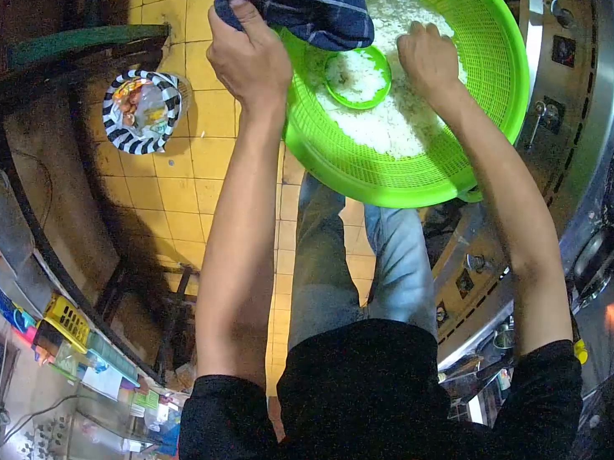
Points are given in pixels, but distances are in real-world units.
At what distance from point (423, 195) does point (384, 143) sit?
11.9 centimetres

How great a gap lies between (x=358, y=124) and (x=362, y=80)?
78 millimetres

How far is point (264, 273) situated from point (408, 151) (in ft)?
1.027

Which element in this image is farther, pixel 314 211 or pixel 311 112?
pixel 314 211

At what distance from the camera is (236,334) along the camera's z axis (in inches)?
8.47

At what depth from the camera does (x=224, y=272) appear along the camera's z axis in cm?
22.0

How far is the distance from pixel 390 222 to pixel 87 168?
1354mm

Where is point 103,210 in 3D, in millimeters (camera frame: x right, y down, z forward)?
(-1073, -96, 1041)

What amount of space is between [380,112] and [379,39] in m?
0.137

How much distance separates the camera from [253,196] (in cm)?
22.5

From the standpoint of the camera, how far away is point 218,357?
0.208 meters

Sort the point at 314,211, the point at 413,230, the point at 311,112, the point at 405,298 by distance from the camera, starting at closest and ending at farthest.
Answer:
the point at 311,112, the point at 405,298, the point at 413,230, the point at 314,211

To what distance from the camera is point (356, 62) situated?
0.343 metres

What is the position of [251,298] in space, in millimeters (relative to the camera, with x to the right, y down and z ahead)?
(-50, 63, 225)

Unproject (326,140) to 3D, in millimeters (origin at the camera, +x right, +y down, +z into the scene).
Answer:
(30, -133, 365)

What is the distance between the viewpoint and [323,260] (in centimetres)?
63.2

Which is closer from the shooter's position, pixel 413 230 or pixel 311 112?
pixel 311 112

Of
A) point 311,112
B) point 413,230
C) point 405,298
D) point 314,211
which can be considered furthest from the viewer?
point 314,211

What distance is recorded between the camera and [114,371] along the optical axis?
561 millimetres

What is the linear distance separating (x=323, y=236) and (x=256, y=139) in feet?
1.528

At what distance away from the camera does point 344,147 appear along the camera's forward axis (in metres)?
0.389

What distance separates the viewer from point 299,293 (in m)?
0.596
